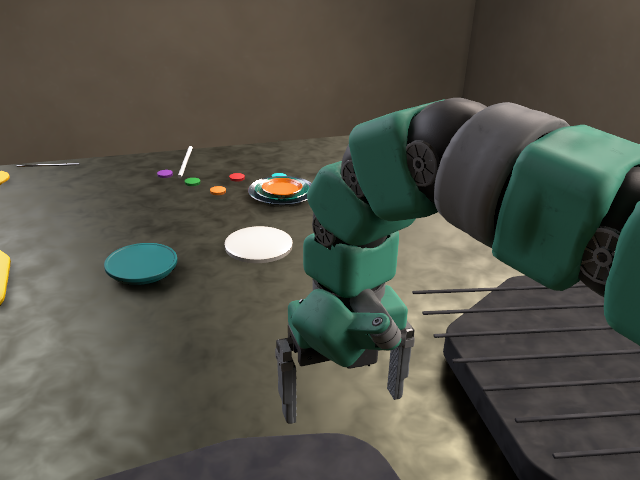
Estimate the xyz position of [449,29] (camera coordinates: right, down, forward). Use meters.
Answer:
(0.808, -1.314, 3.762)

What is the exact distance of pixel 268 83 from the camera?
3562mm

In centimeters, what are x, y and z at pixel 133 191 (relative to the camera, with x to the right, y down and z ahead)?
(-52.1, -13.5, 168.3)

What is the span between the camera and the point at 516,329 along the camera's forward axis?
3.569 feet

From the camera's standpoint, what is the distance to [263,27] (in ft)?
11.160

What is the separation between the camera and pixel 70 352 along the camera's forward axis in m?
1.078

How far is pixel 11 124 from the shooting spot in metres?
3.227

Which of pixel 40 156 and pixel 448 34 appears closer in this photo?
pixel 40 156

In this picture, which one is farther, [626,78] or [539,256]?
[626,78]

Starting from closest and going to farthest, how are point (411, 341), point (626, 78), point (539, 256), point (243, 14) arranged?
1. point (539, 256)
2. point (411, 341)
3. point (626, 78)
4. point (243, 14)

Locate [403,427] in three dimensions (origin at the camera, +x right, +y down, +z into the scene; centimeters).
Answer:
(13.1, 29.3, 94.2)

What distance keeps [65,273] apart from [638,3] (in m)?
2.552

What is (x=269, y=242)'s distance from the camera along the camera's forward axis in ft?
4.663

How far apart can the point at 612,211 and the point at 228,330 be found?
35.67 inches

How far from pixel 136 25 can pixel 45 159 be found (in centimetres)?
90.4

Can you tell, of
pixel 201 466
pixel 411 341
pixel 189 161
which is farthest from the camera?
pixel 189 161

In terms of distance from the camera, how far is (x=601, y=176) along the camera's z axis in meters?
0.321

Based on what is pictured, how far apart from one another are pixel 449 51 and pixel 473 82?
0.250m

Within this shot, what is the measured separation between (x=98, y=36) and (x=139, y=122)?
0.501m

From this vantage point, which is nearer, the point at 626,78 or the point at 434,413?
the point at 434,413

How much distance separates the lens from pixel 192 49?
3.337 metres

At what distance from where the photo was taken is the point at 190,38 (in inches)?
130.19

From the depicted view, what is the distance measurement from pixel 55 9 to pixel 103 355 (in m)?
2.576
